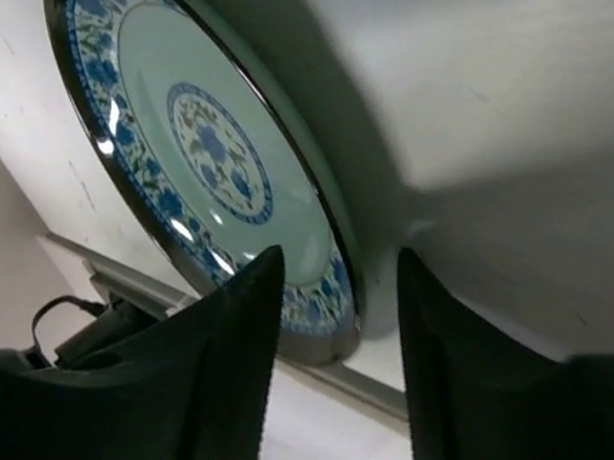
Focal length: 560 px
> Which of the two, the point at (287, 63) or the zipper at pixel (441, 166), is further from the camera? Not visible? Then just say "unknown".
unknown
> What's the depth of the point at (266, 160) in this frame?
roughly 6.5 inches
> what depth is the point at (406, 130) at
roughly 4.7 inches
